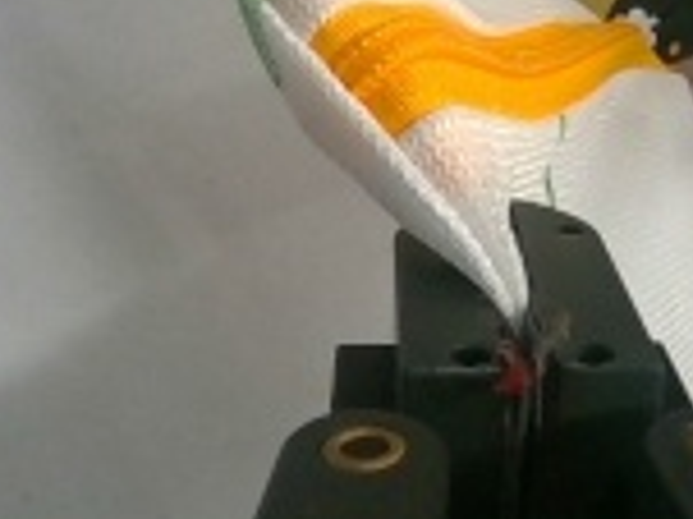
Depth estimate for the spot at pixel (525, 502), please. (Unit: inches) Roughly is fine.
That's 3 inches.

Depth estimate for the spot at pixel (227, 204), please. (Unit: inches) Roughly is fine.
That's 6 inches.

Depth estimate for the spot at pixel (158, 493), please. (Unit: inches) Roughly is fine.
That's 5 inches.

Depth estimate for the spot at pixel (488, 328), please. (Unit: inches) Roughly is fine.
That's 3 inches.

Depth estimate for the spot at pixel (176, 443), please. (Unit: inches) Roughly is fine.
That's 5 inches.

